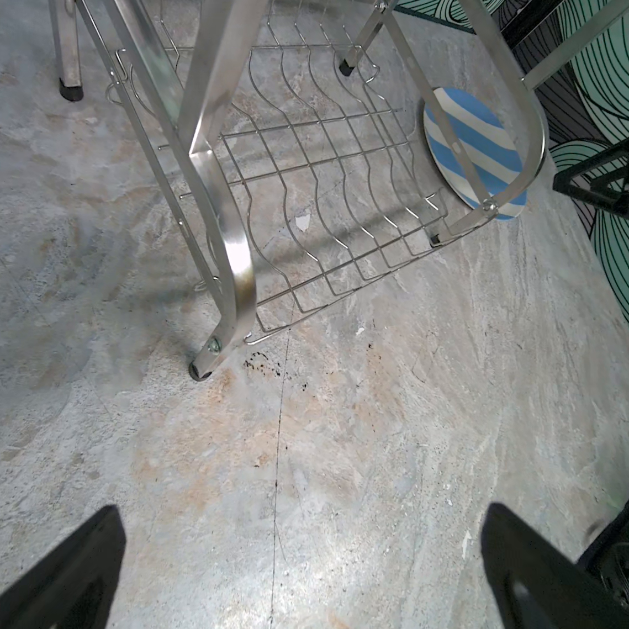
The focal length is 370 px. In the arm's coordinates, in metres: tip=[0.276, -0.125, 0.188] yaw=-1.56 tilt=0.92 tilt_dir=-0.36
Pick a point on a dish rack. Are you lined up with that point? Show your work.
Dish rack: pixel (275, 116)
Where the gripper would land if lowered straight down: (183, 484)
Gap right in the picture ≈ 0.057 m
Gap up in the picture ≈ 0.320 m
Picture right, in the arm's axes = (cos(yaw), sin(yaw)) = (cos(-1.56), sin(-1.56)) = (0.011, -1.000)
Picture up, in the arm's axes = (-sin(yaw), cos(yaw)) = (1.000, 0.011)
Move = gap right × picture right + gap up × picture up = 0.057 × (0.011, -1.000) + 0.320 × (1.000, 0.011) = (0.321, -0.053) m
Goal = tip + move = (0.276, -0.125) + (0.321, -0.053) = (0.597, -0.178) m
Distance to move = √(0.321² + (-0.053)²) = 0.325 m
Lined up (within 0.02 m)? 0.325 ≥ 0.02, so no
